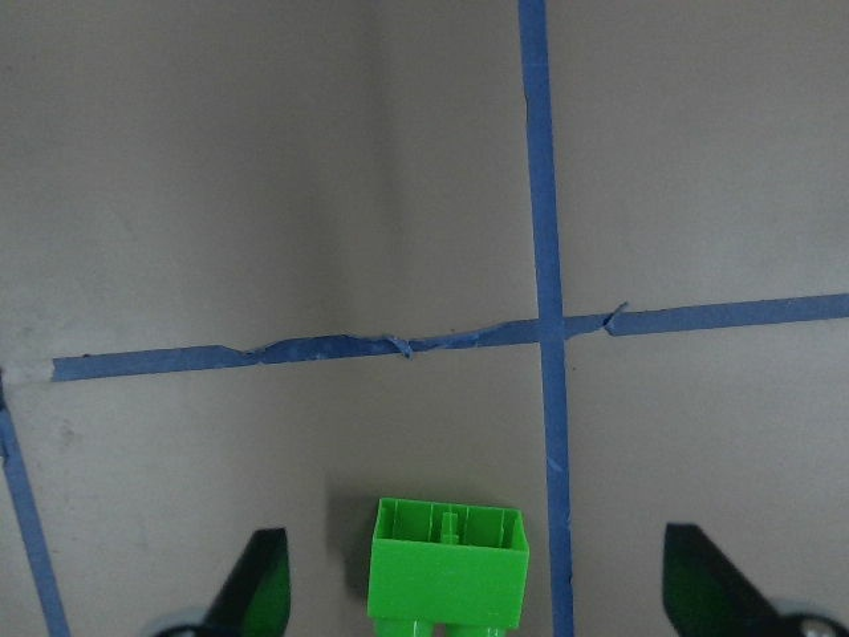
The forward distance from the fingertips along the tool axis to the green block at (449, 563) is 3.1 inches.
